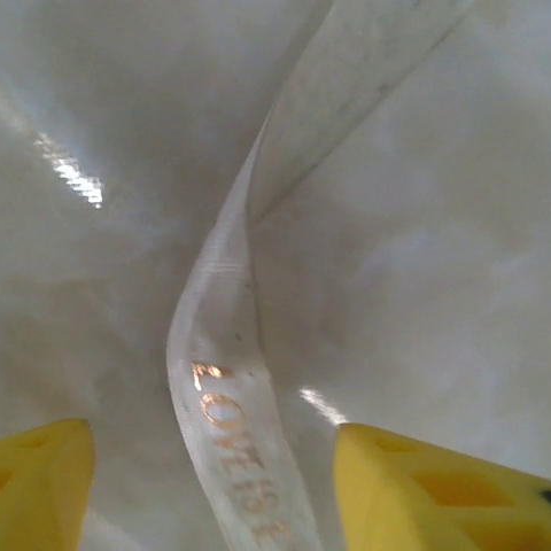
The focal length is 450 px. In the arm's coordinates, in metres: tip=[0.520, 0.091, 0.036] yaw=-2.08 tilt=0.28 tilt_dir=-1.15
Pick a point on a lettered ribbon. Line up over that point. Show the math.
Lettered ribbon: pixel (223, 379)
Spot straight below the gripper: (203, 411)
Error right in the image: about 0.004 m
Error up in the image: about 0.008 m
Image right, in the arm's axes = (cos(yaw), sin(yaw)) = (cos(-2.08), sin(-2.08)) = (-0.487, -0.873)
Image up, in the arm's axes = (-sin(yaw), cos(yaw)) = (0.873, -0.487)
Move = error right * image right + error up * image up = 0.004 * (-0.487, -0.873) + 0.008 * (0.873, -0.487) = (0.005, -0.007) m
New position = tip + move = (0.520, 0.091) + (0.005, -0.007) = (0.525, 0.084) m
Distance to move = sqrt(0.005^2 + (-0.007)^2) = 0.009 m
Lined up to begin with (within 0.02 m)? 0.009 < 0.02, so yes
